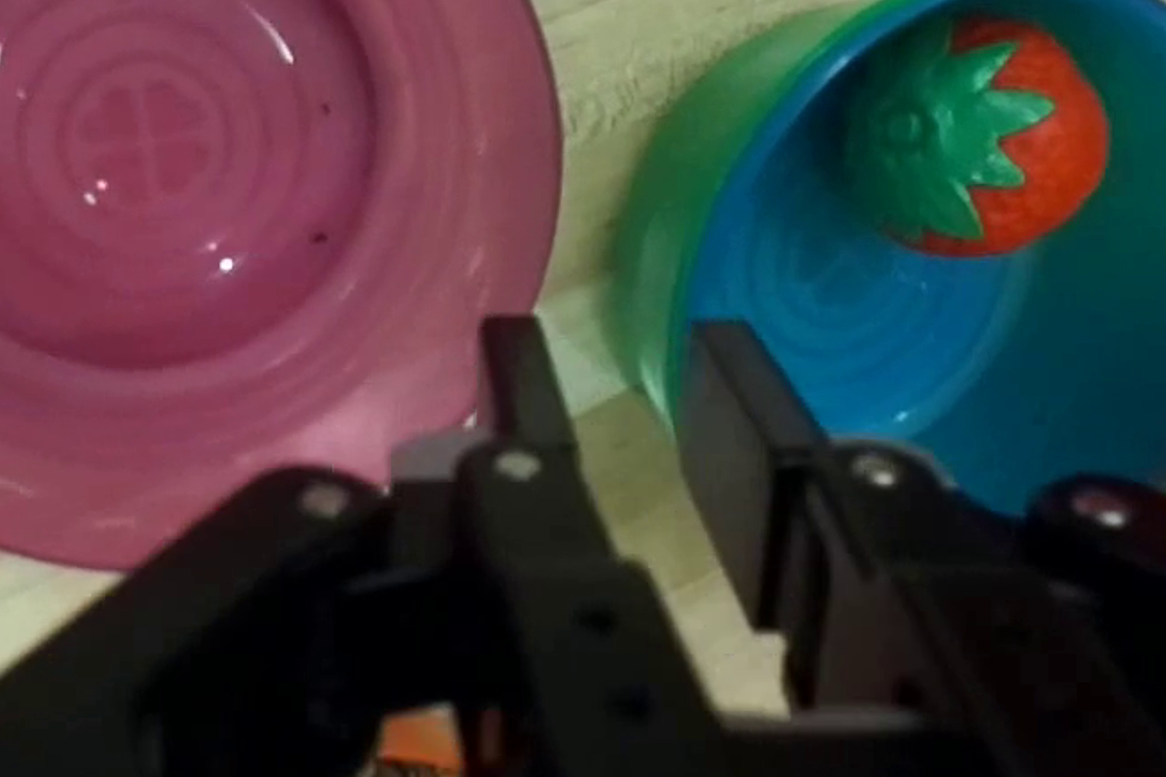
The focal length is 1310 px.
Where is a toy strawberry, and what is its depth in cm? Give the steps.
Location: (974, 127)
Edge pixels: (976, 18), (976, 254)
Span in the image = 254 - 18 = 236 px
Actual span ≈ 4.0 cm
Depth = focal length · actual span / span in the image = 1310 · 4.0 / 236 = 22.2 cm
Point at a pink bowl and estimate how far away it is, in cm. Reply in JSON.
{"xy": [149, 136], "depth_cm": 19.1}
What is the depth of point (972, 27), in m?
0.223
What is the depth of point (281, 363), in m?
0.196
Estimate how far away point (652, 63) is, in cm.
25.6
